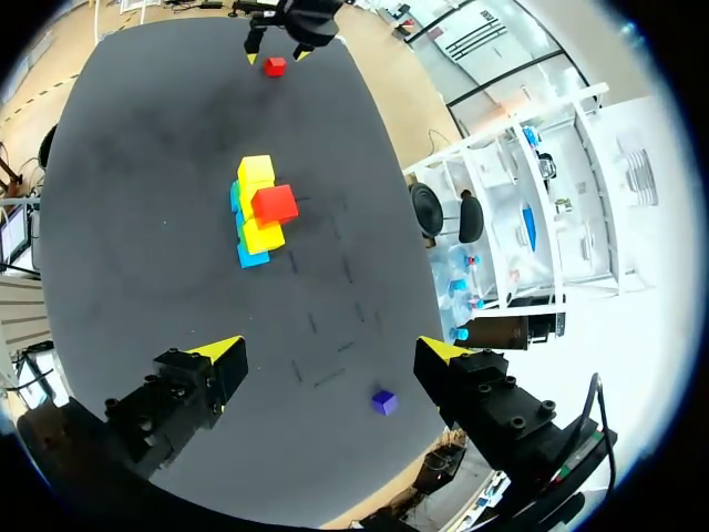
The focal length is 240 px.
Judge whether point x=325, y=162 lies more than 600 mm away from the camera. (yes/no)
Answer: No.
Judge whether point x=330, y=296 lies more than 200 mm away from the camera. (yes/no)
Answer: Yes.
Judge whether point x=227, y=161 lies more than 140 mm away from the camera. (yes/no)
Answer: Yes.
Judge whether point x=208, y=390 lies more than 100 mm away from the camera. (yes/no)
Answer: No.
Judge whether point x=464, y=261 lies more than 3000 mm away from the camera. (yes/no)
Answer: No.
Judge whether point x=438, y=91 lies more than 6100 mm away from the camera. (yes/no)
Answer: No.
